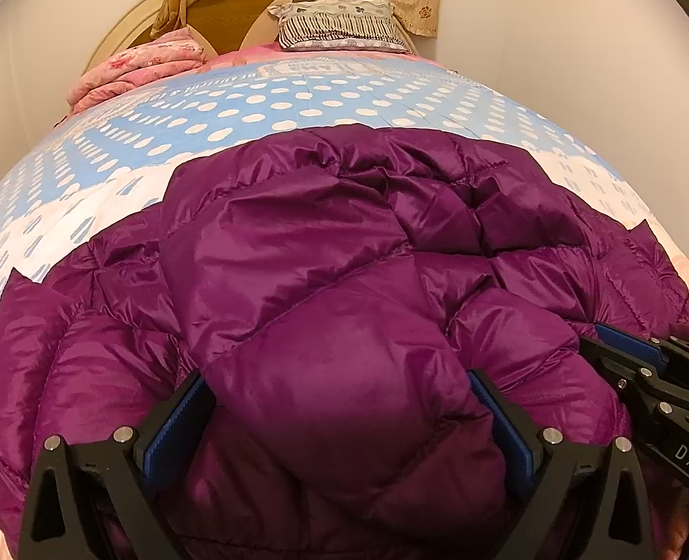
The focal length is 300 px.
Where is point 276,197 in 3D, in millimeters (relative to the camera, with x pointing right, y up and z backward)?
(-24, 29, -99)

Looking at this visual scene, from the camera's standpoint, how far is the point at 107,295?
0.358 ft

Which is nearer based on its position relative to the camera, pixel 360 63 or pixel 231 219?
pixel 231 219

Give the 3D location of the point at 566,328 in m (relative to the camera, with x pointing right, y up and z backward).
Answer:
(0.100, -0.021, -0.104)

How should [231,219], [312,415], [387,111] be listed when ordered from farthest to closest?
[387,111] > [231,219] > [312,415]

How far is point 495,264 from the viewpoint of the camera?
12.9 cm

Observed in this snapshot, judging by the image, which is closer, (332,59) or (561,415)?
(561,415)

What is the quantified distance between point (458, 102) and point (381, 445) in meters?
0.56

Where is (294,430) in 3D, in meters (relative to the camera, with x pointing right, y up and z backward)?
(-0.013, -0.038, -0.068)

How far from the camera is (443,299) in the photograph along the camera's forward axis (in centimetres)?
11.7

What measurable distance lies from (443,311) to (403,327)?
4.4 centimetres

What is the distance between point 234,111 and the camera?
34.3 centimetres

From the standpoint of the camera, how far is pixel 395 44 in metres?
1.00

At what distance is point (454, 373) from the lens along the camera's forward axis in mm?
73

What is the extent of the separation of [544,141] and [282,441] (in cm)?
53.0

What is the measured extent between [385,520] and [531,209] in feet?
0.48

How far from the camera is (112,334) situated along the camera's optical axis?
0.10 m

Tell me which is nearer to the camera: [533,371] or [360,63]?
[533,371]

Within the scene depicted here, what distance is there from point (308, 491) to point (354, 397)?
3.7 centimetres

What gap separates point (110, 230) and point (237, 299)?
0.446ft

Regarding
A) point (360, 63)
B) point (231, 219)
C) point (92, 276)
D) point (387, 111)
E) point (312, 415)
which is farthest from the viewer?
point (360, 63)

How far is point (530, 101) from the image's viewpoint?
121.2cm

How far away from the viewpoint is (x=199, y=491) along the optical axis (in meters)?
0.07
